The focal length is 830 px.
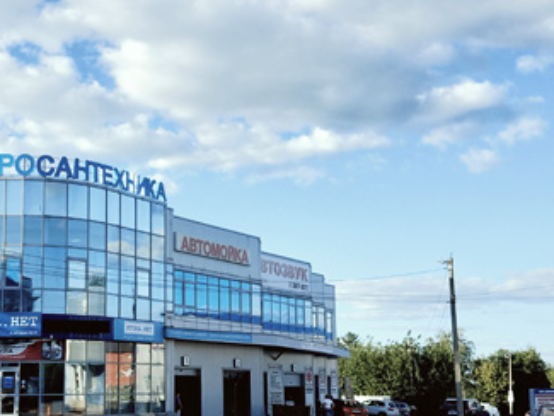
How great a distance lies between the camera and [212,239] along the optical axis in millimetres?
52382

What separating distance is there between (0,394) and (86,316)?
583 cm

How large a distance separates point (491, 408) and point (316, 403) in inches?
848

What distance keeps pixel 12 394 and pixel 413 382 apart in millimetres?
47110

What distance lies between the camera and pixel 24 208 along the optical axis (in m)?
41.9

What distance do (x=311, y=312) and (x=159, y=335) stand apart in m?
20.0

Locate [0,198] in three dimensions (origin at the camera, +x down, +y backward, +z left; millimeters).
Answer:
(-530, -41841, 14307)

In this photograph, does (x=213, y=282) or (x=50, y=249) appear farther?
(x=213, y=282)

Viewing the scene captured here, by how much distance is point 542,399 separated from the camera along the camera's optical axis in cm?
2861

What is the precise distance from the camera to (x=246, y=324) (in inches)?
2122

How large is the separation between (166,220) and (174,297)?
4583 millimetres

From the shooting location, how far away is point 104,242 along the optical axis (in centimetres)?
4402

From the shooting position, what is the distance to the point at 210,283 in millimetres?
51703

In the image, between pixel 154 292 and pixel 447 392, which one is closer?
pixel 154 292

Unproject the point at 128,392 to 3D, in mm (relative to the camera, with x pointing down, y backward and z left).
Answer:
(9846, -42971, 7856)

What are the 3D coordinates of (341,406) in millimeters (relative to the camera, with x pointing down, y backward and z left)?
(11780, -49136, -3821)

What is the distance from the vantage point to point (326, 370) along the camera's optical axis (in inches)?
2481

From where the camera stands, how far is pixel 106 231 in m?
44.3

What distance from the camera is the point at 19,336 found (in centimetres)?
4002

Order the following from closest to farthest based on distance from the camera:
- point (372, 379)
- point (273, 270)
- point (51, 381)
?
point (51, 381) < point (273, 270) < point (372, 379)

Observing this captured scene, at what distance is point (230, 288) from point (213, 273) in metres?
1.89

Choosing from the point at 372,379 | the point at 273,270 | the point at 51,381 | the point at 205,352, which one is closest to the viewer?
the point at 51,381

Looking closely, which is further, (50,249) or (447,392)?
(447,392)
